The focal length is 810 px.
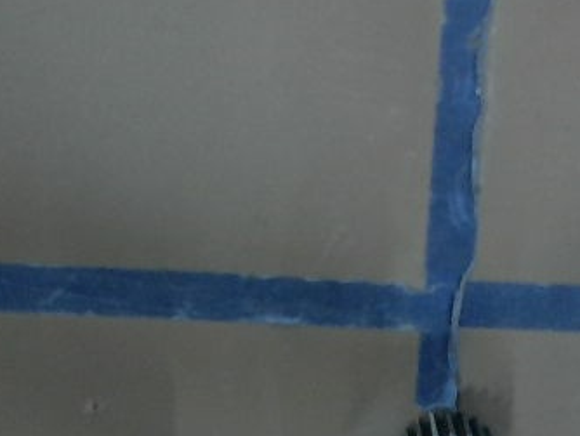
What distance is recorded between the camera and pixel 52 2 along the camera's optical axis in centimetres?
15.6

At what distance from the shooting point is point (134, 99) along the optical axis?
158mm

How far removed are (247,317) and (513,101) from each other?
0.068 meters

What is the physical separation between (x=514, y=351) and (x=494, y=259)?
0.020 metres

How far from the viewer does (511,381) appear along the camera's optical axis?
0.164 m

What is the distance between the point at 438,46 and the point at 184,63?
4.8 cm

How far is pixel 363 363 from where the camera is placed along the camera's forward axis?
0.166 metres

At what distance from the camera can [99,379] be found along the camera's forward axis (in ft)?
0.558

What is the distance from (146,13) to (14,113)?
32mm

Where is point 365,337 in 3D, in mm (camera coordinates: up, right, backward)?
(-25, 15, -164)

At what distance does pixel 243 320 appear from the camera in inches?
6.51

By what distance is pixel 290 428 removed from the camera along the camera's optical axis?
17.0cm

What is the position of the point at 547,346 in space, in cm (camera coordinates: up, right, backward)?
(-2.7, 5.3, -16.2)

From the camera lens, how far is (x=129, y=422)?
172 mm

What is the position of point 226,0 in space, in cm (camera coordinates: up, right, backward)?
(4.1, -1.2, -15.3)

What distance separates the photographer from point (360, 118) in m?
0.156

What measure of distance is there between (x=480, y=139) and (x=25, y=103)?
0.088 metres

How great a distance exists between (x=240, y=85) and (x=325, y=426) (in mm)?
72
